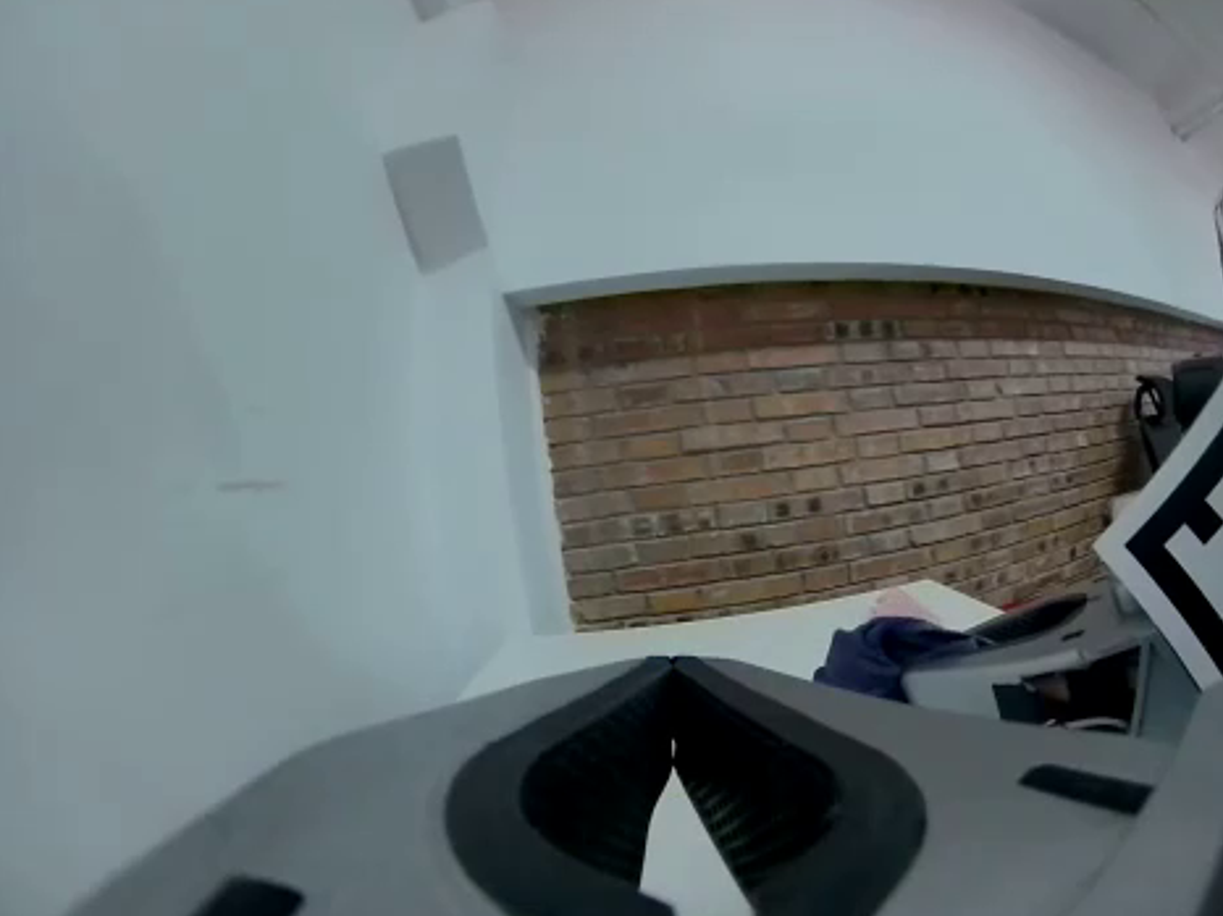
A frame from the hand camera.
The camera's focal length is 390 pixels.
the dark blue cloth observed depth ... 18cm.
